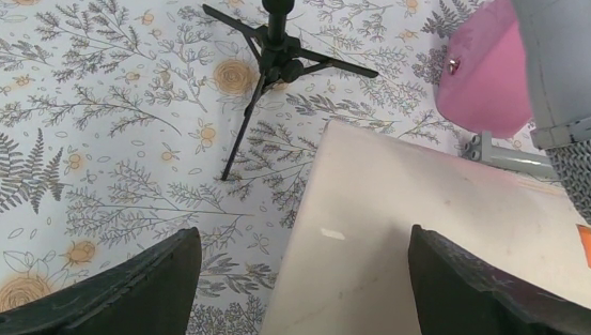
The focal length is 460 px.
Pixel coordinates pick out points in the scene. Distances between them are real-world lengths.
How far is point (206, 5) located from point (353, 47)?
15.5 cm

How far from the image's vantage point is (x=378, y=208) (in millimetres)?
162

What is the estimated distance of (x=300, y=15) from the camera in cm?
48.9

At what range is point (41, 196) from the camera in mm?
389

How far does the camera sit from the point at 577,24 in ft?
0.357

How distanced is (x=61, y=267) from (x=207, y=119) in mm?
176

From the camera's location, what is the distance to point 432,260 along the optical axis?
0.123 metres

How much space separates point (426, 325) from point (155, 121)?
0.353m

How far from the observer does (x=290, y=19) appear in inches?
19.13

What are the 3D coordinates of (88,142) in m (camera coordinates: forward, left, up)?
(0.411, 0.183, 0.022)

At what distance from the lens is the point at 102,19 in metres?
0.460

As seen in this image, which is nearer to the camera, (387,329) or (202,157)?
(387,329)

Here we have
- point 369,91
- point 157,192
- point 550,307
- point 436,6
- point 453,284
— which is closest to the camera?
point 550,307

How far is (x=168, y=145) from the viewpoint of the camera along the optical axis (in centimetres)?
41.8

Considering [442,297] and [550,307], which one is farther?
[442,297]

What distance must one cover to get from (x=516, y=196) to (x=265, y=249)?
0.825 feet

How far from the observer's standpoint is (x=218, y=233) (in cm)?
39.4

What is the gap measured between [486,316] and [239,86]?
0.389 metres

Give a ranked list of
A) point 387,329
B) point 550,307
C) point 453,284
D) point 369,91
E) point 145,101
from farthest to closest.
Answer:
point 369,91 → point 145,101 → point 387,329 → point 453,284 → point 550,307

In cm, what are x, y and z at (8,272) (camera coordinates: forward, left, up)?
(36.4, 22.8, -8.3)

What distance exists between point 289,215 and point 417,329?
26.8 cm

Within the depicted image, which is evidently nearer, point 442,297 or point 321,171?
point 442,297

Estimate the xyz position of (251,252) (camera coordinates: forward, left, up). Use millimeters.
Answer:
(391, 37, -72)
